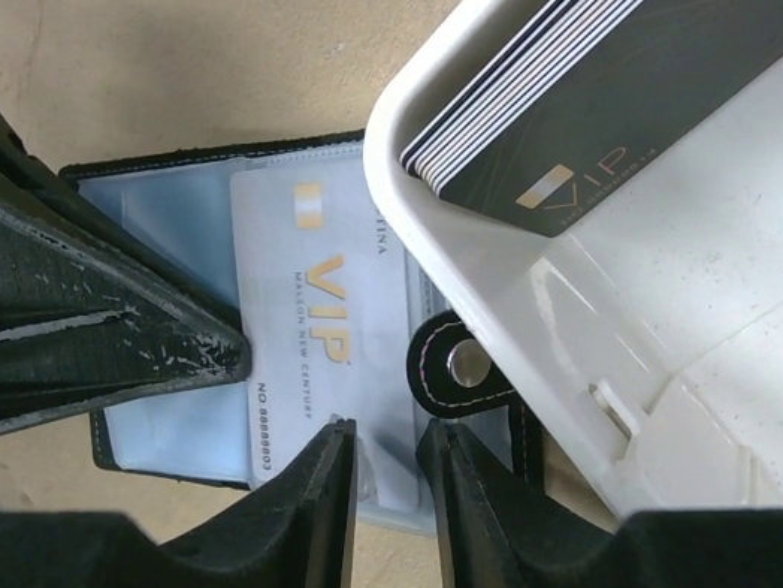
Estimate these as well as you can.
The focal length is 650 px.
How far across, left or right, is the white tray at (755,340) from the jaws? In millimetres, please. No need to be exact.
right by 78
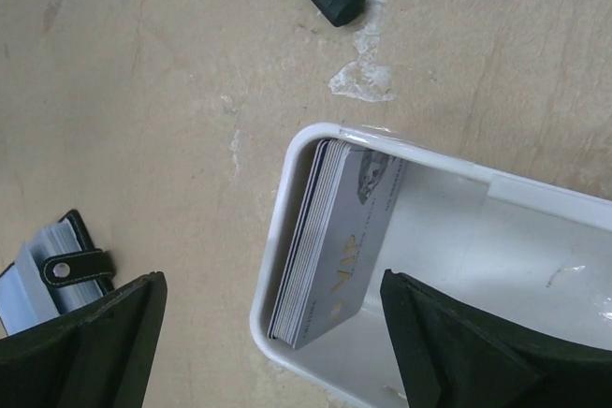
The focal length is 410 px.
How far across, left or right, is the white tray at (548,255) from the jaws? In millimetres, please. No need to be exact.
right by 114
